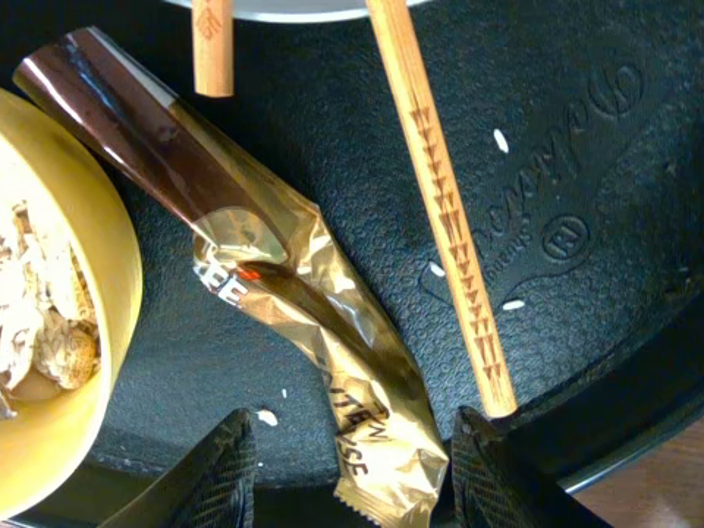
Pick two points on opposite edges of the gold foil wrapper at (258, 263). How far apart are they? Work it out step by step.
Real span: about 14.8 cm
Edges: (78, 31), (437, 494)
Span in the image = sqrt((437 - 78)^2 + (494 - 31)^2) = 586 px
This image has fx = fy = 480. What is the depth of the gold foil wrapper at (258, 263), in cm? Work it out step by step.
Depth = focal length * real span / span in the image = 480 * 14.8 / 586 = 12.1 cm
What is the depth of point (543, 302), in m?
0.146
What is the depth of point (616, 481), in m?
0.172
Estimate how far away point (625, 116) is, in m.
0.128
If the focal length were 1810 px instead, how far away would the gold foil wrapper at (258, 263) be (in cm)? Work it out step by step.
Depth = focal length * real span / span in the image = 1810 * 14.8 / 586 = 45.7 cm
